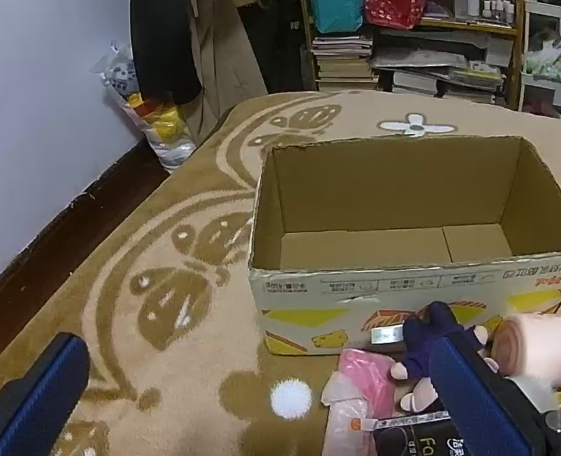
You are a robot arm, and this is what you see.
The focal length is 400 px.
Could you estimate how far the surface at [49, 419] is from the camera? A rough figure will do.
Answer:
I'd estimate 7cm.
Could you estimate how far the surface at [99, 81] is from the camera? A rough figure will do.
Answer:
I'd estimate 113cm.
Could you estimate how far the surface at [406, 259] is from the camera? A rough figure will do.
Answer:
I'd estimate 37cm.
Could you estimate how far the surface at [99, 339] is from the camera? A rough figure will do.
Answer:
I'd estimate 35cm.
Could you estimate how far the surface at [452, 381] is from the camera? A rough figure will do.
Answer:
I'd estimate 9cm.
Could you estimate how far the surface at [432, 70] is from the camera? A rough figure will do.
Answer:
I'd estimate 113cm.
